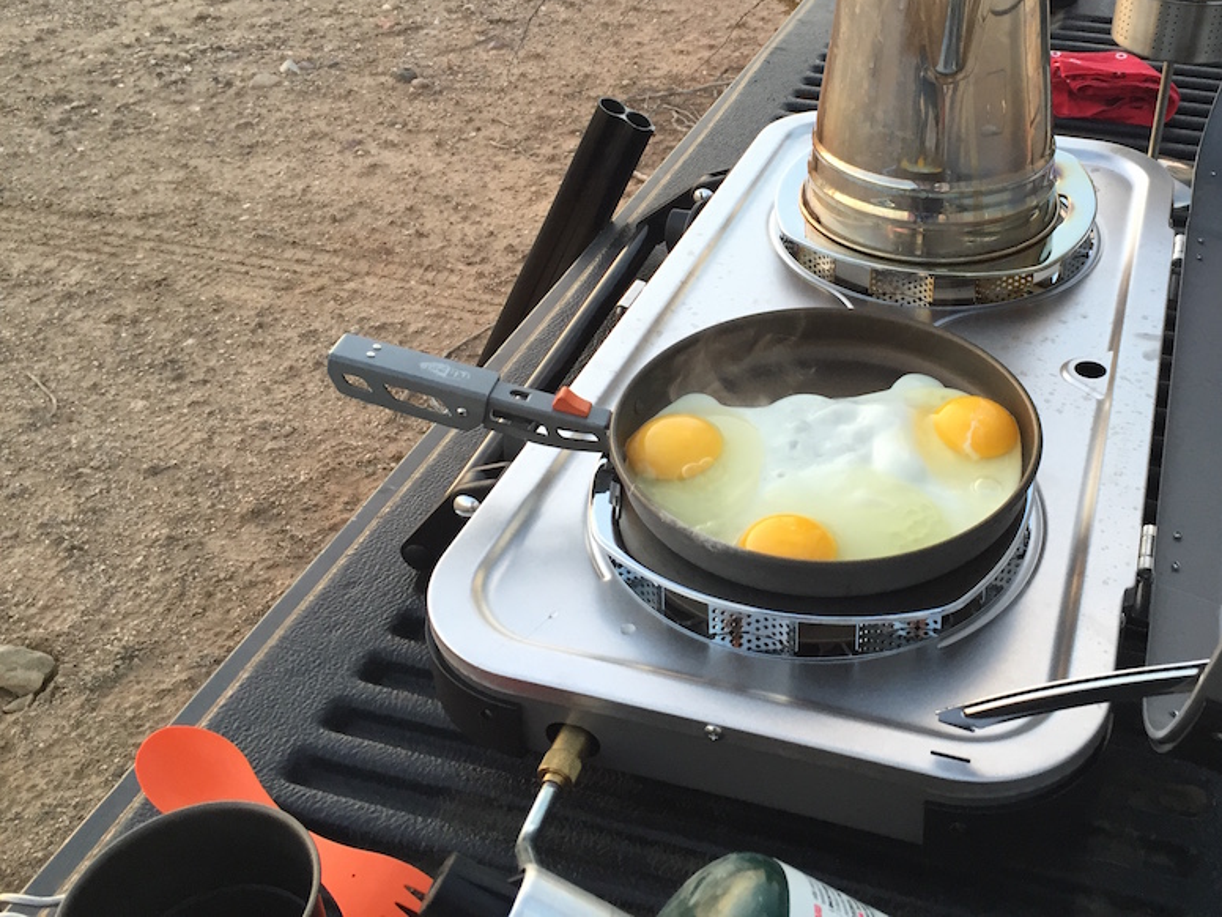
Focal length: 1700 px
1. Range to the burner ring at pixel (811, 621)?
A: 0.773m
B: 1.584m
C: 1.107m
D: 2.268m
A
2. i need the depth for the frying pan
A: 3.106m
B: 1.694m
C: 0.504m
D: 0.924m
D
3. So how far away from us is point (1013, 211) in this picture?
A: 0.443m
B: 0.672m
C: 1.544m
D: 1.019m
D
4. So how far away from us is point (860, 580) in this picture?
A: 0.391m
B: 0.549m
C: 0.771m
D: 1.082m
C
